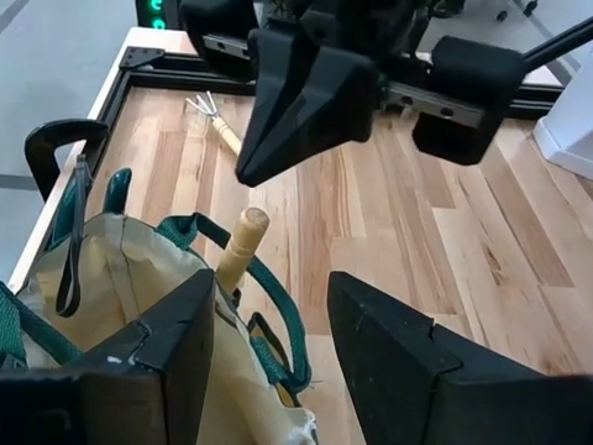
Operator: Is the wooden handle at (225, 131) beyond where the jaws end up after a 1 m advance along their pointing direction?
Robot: no
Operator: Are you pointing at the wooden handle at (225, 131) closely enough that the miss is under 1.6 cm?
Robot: no
